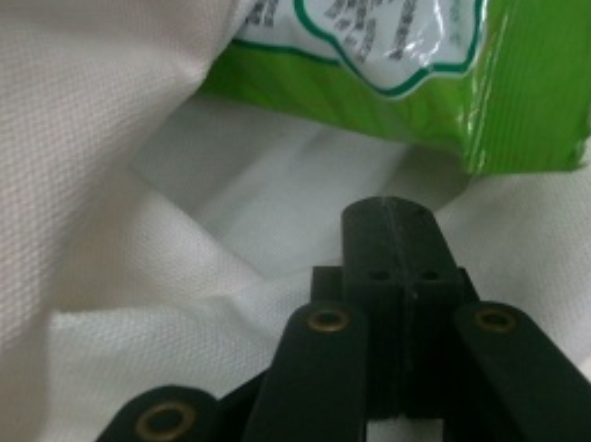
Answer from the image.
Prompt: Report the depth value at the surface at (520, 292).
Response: It's roughly 94 millimeters from the lens.

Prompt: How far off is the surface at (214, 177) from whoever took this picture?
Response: Looks like 130 millimeters.

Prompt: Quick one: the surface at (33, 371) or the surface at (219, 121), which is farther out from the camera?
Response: The surface at (219, 121) is more distant.

